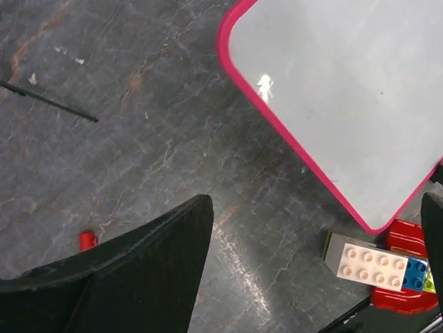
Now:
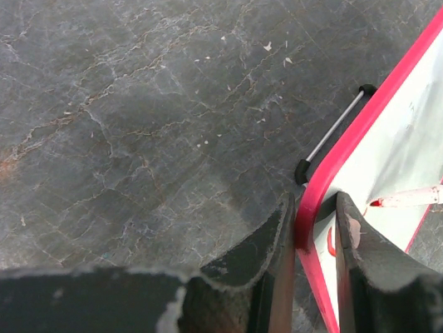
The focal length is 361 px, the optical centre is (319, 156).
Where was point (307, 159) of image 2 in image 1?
hidden
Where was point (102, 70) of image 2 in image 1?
[185, 12]
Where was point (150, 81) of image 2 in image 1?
[217, 15]
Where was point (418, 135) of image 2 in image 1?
[383, 11]
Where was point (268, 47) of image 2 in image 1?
out of view
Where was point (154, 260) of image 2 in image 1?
[226, 146]
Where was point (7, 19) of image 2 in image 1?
out of view
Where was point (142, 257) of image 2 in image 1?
[218, 143]
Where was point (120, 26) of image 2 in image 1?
out of view
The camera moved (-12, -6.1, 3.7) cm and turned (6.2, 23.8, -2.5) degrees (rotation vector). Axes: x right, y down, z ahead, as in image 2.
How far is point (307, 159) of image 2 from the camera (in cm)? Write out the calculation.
Match in image 1: hidden, so can't triangulate
Estimated depth ≈ 36.9 cm
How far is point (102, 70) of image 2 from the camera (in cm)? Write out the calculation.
Match in image 1: (185, 12)
Lens distortion: small
Corrected for the turn = (185, 12) rotated by (-6.2, -23.8, 2.5) degrees = (-11, 11)
Shift in x = -11 - 102 = -113 px
Pixels from centre = -11 - 319 = -330 px
Depth = (focal length * move right - pixels from centre * move ahead) / shift = (361 * (-12) - (-330) * 3.7) / (-113) = (-4332 - (-1221)) / (-113) = -3111 / (-113) = 27.5 cm
